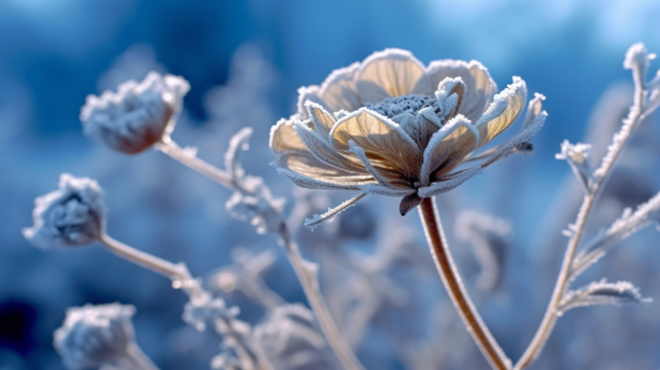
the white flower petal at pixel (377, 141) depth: 14.7cm
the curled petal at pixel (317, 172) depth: 16.3cm
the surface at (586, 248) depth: 17.0cm
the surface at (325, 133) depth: 14.9cm
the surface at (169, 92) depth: 20.3cm
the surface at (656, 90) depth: 16.6cm
